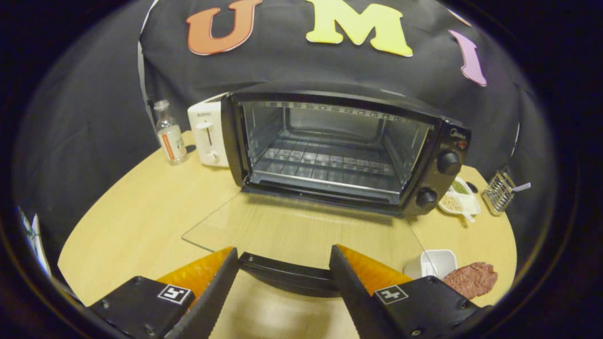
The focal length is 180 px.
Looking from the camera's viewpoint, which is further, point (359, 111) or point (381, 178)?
point (381, 178)

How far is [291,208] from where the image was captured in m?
0.31

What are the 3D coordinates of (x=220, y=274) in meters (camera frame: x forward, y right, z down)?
(0.090, -0.051, 0.078)

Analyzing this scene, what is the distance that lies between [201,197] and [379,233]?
341mm

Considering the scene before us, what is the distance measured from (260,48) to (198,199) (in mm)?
569

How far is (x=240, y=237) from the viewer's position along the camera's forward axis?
24.7 cm

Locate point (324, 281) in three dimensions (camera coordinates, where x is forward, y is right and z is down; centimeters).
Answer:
(12.4, 2.2, 10.7)

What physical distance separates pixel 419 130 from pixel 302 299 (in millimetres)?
305

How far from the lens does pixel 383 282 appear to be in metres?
0.08

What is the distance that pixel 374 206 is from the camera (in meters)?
0.28

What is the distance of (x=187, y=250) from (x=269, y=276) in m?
0.17

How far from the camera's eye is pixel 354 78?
498 millimetres

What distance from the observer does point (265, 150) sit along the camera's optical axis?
35.5cm

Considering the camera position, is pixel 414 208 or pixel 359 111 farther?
pixel 414 208

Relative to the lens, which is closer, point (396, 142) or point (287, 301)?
point (287, 301)

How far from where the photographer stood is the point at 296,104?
214 mm

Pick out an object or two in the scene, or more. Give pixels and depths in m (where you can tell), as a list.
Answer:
- small white dish (437, 262)
- dark door handle (287, 272): 0.128 m
- small bottle (170, 134): 0.357 m
- white toaster (206, 134): 0.339 m
- toaster oven (338, 149): 0.410 m
- wooden table (146, 221): 0.237 m

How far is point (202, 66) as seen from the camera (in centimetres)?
49.1
